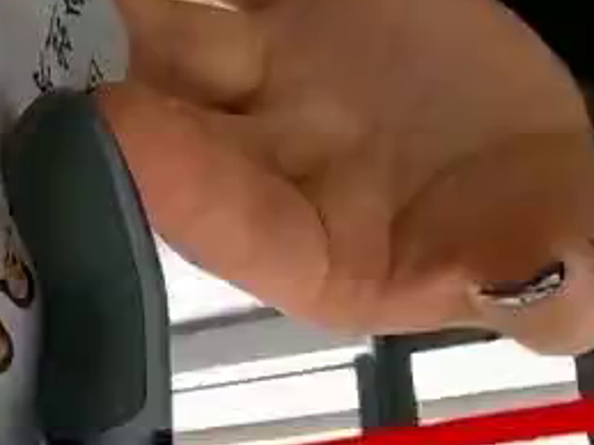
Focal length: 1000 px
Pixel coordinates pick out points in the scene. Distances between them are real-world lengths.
d(the spot at pixel [464, 372], the spot at pixel [271, 370]) - 0.70 meters
depth reading for the spot at pixel [338, 354] - 3.42 meters
the spot at pixel [464, 372] depth estimate - 3.71 meters
the spot at pixel [271, 370] observed depth - 3.52 meters
